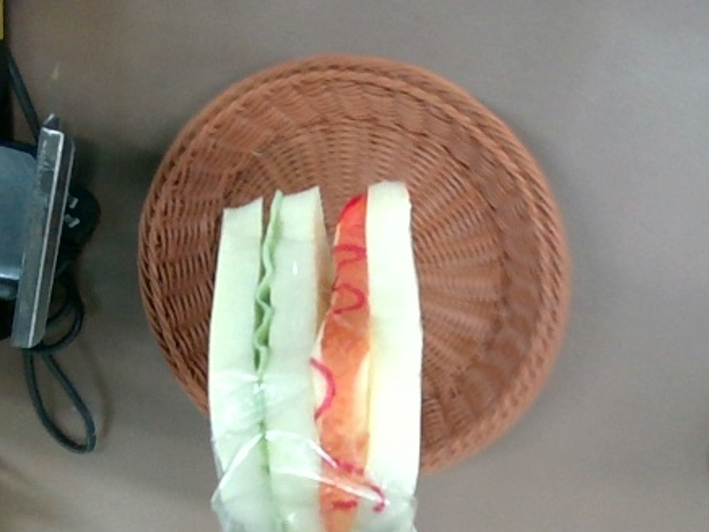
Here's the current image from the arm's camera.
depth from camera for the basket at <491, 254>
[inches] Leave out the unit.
17.3
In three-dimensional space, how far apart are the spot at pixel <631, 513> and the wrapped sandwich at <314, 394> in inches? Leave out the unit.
17.4
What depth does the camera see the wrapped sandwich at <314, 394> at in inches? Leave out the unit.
5.6
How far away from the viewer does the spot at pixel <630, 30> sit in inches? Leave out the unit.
15.8
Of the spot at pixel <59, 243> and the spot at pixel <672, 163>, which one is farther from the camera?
spot at pixel <59, 243>
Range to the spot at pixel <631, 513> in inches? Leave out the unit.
18.8
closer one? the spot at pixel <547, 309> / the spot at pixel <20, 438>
spot at pixel <547, 309>
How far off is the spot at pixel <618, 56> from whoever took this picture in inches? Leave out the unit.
16.0
